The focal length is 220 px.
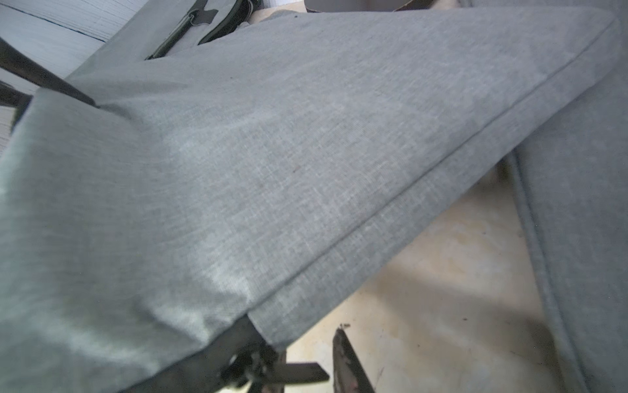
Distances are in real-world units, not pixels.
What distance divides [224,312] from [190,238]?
0.073 ft

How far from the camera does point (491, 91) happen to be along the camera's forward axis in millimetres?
79

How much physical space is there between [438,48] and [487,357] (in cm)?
14.1

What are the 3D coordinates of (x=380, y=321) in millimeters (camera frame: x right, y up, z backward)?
(42, -65, -132)

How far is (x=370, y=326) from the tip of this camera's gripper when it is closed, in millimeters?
55

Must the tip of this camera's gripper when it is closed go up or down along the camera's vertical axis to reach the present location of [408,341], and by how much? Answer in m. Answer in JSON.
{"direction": "down", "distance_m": 0.021}

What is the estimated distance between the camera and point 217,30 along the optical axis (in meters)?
0.35

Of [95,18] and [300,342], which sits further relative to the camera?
[95,18]

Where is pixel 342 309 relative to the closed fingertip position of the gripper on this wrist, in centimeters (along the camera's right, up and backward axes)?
(2.0, -1.3, -4.7)

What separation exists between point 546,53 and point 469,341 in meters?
0.12

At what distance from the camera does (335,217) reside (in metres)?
0.07

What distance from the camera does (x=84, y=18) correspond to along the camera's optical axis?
50.4cm

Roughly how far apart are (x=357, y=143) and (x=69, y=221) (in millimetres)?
82

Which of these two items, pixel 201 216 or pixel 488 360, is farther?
pixel 488 360

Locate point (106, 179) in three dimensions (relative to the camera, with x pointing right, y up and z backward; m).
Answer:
(-0.064, 0.007, -0.069)

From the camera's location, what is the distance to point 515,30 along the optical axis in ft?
0.32

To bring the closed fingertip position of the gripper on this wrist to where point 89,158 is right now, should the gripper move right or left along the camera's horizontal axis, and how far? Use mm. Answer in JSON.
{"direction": "left", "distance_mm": 72}

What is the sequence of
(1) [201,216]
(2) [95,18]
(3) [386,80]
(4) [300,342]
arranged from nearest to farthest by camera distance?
(1) [201,216]
(3) [386,80]
(4) [300,342]
(2) [95,18]

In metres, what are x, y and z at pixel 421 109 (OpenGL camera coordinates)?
(0.039, 0.031, -0.078)

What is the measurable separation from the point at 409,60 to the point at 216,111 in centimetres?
9.0

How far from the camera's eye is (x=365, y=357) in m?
0.13

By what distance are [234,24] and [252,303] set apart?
449 millimetres

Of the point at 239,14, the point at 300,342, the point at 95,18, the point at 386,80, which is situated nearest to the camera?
the point at 386,80

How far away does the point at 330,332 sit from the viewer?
0.14 metres

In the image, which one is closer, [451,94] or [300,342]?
[451,94]

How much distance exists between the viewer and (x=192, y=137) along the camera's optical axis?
91 mm

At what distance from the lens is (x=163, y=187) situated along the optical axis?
0.08 meters
